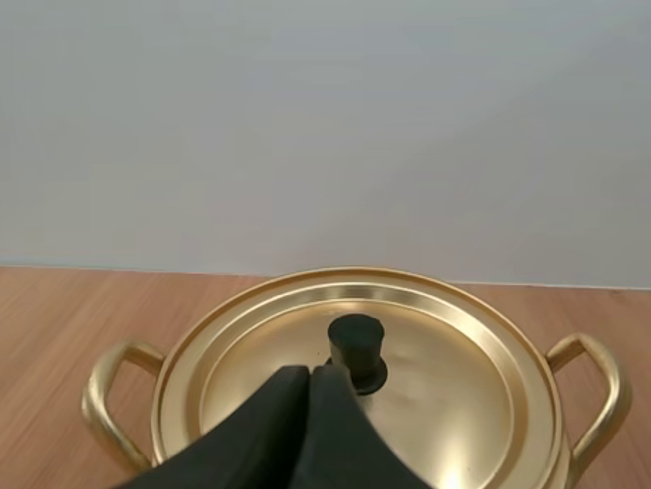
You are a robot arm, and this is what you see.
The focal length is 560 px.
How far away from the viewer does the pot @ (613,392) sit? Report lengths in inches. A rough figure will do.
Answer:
8 inches
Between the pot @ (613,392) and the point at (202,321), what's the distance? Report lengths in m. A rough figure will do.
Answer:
0.17 meters
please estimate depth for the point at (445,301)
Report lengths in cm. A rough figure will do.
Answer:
28 centimeters
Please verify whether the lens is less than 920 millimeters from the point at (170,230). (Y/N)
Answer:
Y
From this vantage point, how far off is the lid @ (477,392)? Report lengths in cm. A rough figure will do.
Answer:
22 centimeters
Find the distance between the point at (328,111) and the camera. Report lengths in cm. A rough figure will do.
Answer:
38 centimeters
